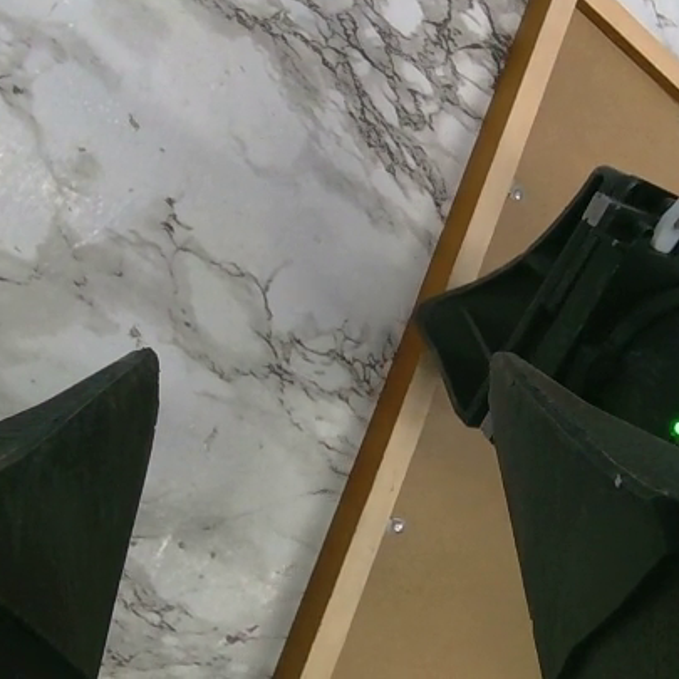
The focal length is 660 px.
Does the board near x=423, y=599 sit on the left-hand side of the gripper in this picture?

no

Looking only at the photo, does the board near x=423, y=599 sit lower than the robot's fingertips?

yes

